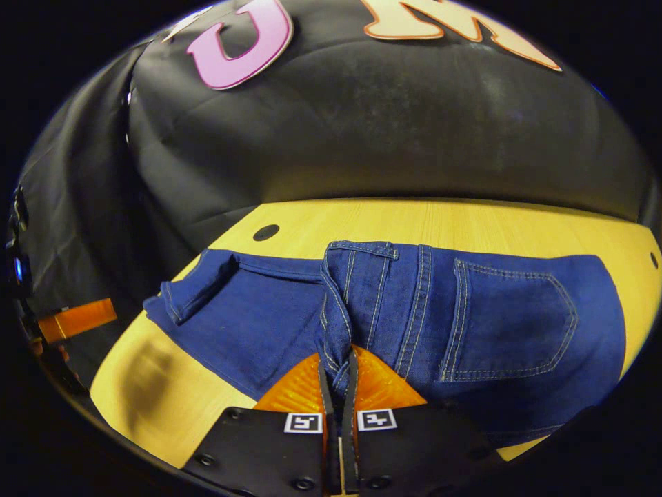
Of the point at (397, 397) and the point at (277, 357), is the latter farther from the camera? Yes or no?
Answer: Yes
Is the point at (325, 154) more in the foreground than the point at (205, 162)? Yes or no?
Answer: Yes
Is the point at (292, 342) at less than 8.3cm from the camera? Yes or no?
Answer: No
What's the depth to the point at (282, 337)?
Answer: 18.3cm
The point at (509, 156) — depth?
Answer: 23.6cm
